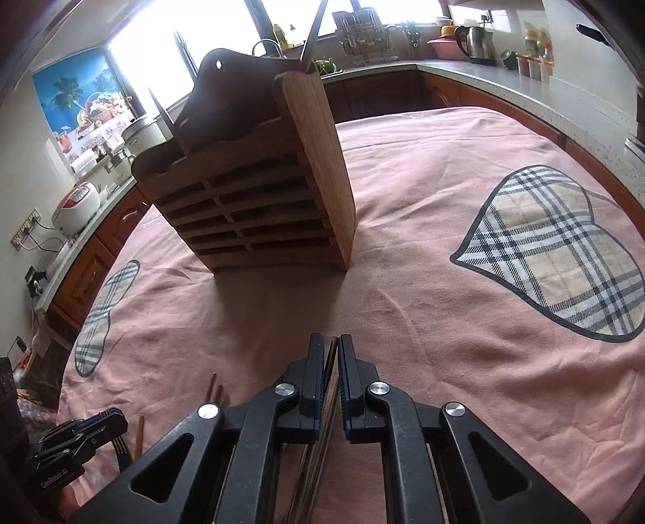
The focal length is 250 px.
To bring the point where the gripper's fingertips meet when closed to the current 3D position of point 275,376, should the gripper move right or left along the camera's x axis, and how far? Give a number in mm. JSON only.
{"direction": "left", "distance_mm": 34}

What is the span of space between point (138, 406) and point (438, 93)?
114.3cm

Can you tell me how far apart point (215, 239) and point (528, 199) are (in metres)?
0.28

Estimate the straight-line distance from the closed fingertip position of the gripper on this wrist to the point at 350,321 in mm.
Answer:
31

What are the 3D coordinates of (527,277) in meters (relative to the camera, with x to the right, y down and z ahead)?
(0.136, 0.001, 0.129)

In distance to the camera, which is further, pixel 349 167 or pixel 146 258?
pixel 146 258

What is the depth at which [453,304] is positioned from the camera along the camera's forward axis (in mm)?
140

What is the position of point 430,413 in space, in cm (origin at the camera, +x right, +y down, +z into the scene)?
(3.4, 4.6, 6.9)

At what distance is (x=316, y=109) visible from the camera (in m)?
0.12

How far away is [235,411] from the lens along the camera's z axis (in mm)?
70

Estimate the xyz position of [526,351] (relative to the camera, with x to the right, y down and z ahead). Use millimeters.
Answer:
(113, 43, 103)

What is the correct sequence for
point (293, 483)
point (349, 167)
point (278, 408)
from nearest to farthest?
point (278, 408) < point (293, 483) < point (349, 167)

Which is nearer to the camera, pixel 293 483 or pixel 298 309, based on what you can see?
pixel 293 483

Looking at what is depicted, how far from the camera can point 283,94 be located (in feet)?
0.30

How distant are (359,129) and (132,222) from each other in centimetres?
114.7

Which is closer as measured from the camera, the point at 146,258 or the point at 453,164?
the point at 453,164

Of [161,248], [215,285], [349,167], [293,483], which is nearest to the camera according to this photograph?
[293,483]

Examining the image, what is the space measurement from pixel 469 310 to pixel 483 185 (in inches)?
5.68

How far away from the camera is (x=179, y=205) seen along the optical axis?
16.2 centimetres

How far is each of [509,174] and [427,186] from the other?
0.10 m

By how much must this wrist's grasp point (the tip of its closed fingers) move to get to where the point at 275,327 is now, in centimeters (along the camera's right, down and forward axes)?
(-3.8, -0.1, 3.9)

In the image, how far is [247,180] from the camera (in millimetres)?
135

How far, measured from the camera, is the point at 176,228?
18.6 cm

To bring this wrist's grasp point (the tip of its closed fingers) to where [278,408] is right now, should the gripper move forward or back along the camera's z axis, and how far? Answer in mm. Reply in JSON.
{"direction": "back", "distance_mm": 59}

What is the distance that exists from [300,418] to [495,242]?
177mm

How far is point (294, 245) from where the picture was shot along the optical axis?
6.95 inches

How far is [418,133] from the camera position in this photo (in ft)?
1.01
